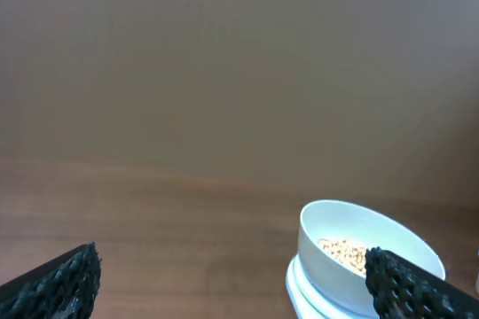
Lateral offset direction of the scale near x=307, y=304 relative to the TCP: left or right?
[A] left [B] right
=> B
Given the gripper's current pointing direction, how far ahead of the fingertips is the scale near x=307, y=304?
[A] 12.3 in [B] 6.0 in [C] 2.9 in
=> B
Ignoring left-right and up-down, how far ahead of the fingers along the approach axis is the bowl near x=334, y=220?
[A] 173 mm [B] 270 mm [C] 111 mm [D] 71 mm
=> B
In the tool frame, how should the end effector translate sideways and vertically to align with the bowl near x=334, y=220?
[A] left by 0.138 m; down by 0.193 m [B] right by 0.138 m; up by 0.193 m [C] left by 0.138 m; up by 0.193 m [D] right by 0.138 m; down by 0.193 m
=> D
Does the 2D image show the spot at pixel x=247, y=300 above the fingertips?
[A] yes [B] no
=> B
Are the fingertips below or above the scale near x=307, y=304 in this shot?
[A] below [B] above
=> B
